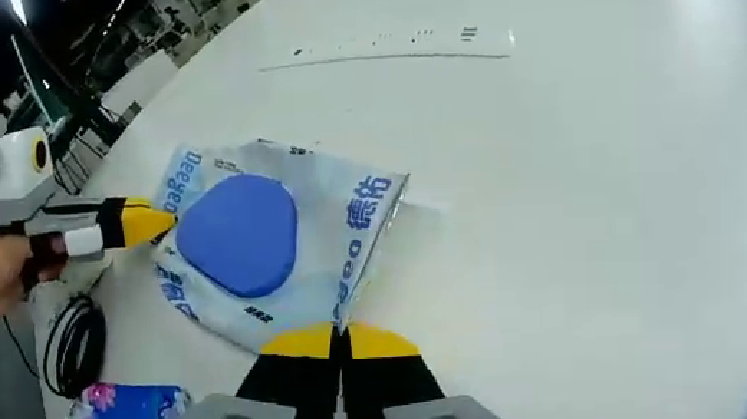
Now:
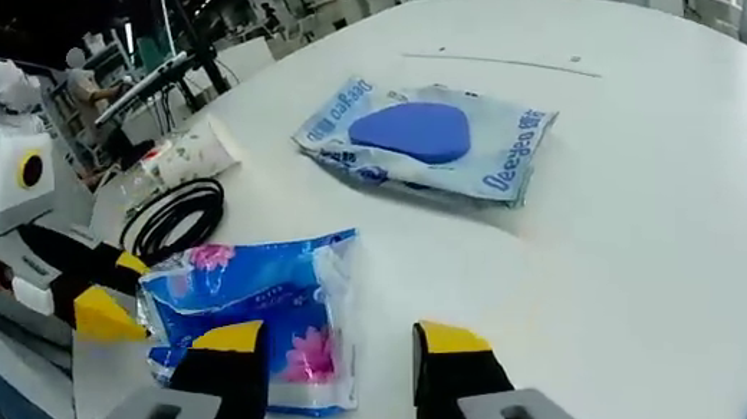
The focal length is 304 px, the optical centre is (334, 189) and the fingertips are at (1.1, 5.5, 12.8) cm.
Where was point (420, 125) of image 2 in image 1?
[237, 227]
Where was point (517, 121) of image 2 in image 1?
[346, 210]
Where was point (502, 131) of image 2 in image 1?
[331, 228]
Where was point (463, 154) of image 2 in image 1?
[285, 278]
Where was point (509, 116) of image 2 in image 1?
[342, 194]
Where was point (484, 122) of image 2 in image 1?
[312, 209]
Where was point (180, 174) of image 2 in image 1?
[67, 294]
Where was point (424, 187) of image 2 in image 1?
[238, 342]
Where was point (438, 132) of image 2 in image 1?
[256, 240]
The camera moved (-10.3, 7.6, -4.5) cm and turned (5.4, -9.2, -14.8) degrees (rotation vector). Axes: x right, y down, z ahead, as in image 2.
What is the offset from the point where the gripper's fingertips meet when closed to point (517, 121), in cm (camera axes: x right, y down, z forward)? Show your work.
Match in image 1: (346, 210)
Lens distortion: too large to triangulate
Estimated depth ≈ 18.0 cm
Right of the camera ≈ 12.7 cm
Down from the camera ≈ -4.8 cm
From the fingertips = (right, down, depth) - fingertips = (12.7, -4.8, 18.0) - (1.1, 5.5, 12.8) = (11.6, -10.3, 5.2) cm
Between the fingers? no
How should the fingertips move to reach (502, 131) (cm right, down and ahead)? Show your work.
Match in image 1: (331, 228)
Lens distortion: too large to triangulate
Estimated depth ≈ 18.5 cm
Right of the camera ≈ 11.6 cm
Down from the camera ≈ -4.0 cm
From the fingertips = (right, down, depth) - fingertips = (11.6, -4.0, 18.5) - (1.1, 5.5, 12.8) = (10.5, -9.5, 5.7) cm
Between the fingers? no
